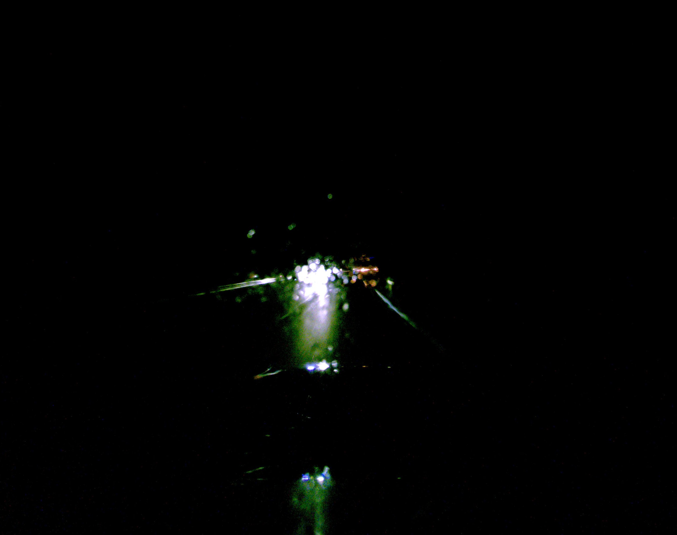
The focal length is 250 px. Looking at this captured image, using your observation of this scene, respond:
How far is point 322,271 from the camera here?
26.3m

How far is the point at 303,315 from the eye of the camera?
8299 mm

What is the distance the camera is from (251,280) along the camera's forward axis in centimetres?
1700

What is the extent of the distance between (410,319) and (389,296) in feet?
15.4

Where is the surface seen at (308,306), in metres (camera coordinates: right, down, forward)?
(-1.35, 1.59, 9.97)

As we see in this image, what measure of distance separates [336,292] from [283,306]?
6.03 meters

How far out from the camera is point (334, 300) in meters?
12.1

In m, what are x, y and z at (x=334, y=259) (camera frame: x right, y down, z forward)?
(-2.57, -1.92, 71.40)

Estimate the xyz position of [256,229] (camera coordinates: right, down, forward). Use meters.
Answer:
(-5.79, -2.40, 16.94)

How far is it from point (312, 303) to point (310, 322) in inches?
144

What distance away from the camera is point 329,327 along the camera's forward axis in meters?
6.69

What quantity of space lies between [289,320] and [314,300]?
14.7 ft

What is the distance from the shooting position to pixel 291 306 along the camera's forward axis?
9.97 m

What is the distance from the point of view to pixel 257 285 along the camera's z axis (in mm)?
17030

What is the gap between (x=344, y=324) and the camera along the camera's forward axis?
6.99m

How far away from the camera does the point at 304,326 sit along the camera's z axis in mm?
6745
